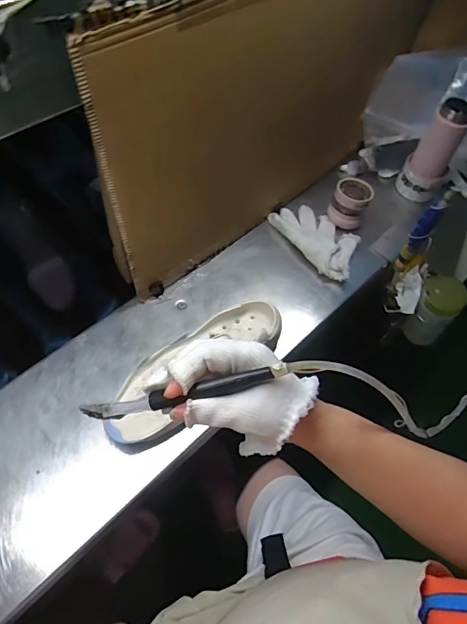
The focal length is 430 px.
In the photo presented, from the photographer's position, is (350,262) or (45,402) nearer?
(45,402)

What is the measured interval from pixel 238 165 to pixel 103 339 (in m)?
0.39

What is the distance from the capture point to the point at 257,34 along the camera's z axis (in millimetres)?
653

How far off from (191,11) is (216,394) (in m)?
0.36

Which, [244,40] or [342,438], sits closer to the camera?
[342,438]

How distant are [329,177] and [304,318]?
1.232 ft

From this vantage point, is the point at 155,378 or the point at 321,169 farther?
the point at 321,169

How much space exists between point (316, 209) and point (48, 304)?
0.52 m

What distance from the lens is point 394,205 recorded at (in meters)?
0.92

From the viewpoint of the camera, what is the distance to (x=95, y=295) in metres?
0.73

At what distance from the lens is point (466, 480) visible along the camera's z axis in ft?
1.18

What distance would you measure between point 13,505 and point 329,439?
40.5 cm

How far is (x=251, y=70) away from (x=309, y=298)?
380mm

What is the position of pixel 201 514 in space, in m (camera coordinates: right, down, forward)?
(-0.084, 0.538, 1.142)

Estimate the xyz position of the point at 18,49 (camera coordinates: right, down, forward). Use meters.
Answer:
(-0.168, -0.204, 0.335)

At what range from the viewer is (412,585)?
0.25 meters

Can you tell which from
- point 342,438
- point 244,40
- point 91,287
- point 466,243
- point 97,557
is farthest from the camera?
point 466,243

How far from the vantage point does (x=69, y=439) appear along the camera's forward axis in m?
0.56

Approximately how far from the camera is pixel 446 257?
47.06 inches

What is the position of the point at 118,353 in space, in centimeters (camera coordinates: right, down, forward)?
(-17.1, 6.2, 63.5)

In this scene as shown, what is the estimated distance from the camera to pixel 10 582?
18.63 inches

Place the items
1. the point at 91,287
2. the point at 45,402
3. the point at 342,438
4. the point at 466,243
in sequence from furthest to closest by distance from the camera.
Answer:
the point at 466,243, the point at 91,287, the point at 45,402, the point at 342,438

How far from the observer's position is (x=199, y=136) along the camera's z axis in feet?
2.48
